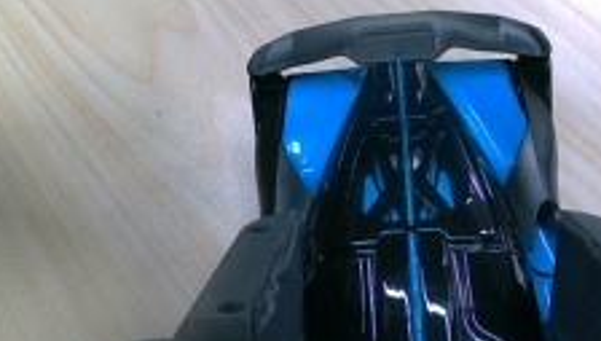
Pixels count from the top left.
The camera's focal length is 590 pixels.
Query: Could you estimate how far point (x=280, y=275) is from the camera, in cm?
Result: 7.9
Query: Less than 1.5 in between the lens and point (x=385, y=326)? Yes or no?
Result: no
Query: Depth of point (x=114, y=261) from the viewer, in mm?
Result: 153
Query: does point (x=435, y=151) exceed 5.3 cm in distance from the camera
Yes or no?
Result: yes
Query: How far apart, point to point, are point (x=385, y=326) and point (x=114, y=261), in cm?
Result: 9.0
